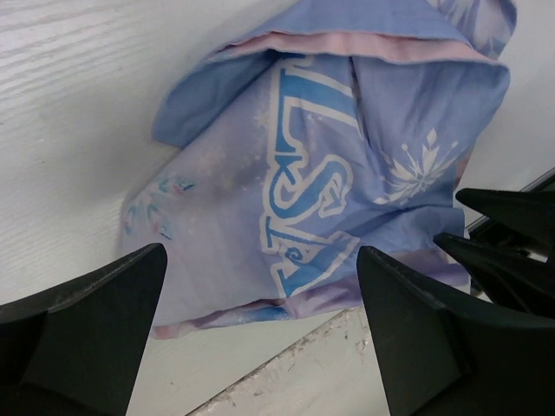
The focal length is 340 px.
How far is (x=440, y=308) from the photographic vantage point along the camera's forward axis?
0.079m

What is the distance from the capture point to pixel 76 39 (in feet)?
0.577

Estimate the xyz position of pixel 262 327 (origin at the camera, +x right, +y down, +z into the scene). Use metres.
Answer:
(-0.010, 0.102, 0.304)

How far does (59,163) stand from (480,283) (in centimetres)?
28.2

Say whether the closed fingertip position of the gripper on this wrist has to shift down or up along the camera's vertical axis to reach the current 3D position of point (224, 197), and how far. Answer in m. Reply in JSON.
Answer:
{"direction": "up", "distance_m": 0.027}

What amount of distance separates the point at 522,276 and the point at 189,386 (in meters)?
0.264

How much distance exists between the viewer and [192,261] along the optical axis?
20.9 centimetres

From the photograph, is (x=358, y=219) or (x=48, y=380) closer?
(x=48, y=380)

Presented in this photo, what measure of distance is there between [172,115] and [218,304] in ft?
0.407

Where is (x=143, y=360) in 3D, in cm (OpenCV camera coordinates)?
(-10.1, 11.4, 25.9)

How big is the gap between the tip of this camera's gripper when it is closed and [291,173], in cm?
8.4

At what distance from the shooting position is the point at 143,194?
8.26 inches

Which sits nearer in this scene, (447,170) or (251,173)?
(251,173)

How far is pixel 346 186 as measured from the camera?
239 millimetres

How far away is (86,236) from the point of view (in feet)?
0.691

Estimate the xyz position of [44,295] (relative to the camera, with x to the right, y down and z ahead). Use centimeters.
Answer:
(-6.0, 2.2, 8.8)

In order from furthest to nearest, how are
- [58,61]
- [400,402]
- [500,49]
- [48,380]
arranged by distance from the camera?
[500,49]
[58,61]
[400,402]
[48,380]

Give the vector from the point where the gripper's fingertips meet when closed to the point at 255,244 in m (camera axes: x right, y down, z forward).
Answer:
(-0.007, 0.004, 0.073)

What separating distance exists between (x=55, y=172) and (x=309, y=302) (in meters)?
0.204

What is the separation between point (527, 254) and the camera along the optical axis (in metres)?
0.426

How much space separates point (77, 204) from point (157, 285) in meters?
0.101

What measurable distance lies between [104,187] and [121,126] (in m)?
0.039

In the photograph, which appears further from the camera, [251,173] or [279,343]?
[279,343]

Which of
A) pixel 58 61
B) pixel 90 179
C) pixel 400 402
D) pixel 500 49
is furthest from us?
pixel 500 49

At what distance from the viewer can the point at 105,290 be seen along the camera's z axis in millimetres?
97

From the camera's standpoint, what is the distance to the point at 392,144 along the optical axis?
218 mm

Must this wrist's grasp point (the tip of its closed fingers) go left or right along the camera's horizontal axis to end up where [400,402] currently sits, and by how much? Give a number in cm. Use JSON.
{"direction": "right", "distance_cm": 4.3}
